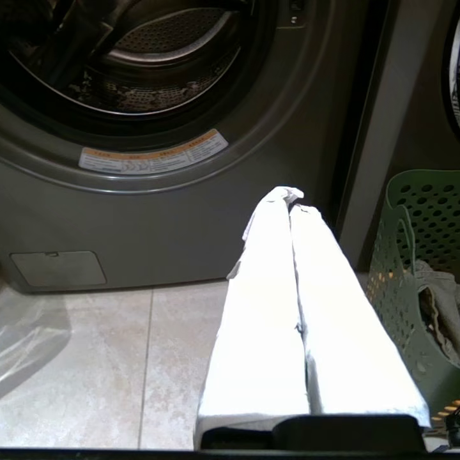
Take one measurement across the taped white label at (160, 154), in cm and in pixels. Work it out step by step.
Actual size ≈ 23.3 cm
Edge pixels: (80, 166), (228, 144)
Size in pixels = √((228 - 80)² + (166 - 144)²) = 150 px
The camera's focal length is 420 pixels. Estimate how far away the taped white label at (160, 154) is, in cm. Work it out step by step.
Depth = focal length × actual size / size in pixels = 420 × 23.3 / 150 = 65.2 cm
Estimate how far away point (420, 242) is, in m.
0.78
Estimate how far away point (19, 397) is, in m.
0.72
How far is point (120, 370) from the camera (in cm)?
75.6
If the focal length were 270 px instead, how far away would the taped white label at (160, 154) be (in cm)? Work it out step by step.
Depth = focal length × actual size / size in pixels = 270 × 23.3 / 150 = 41.9 cm
